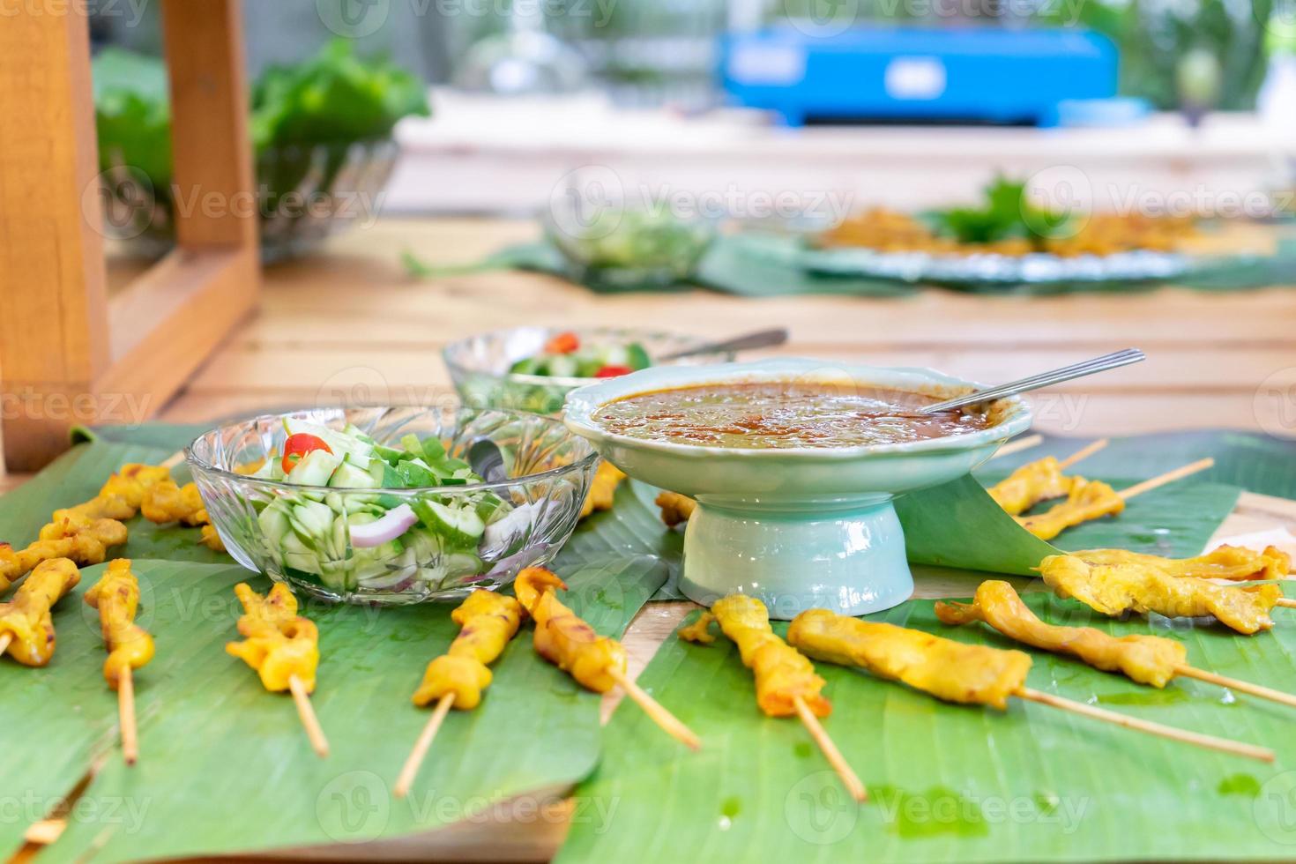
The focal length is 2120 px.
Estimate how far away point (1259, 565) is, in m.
0.834
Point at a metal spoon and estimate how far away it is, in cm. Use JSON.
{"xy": [1039, 380], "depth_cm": 82.2}
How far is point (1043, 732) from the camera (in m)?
0.723
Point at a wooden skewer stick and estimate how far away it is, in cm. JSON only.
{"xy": [1150, 726], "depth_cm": 70.3}
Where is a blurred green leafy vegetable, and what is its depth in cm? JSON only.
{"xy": [275, 107], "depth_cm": 160.4}
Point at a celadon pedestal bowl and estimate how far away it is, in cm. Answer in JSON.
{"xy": [793, 491], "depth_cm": 78.7}
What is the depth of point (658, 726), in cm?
72.8
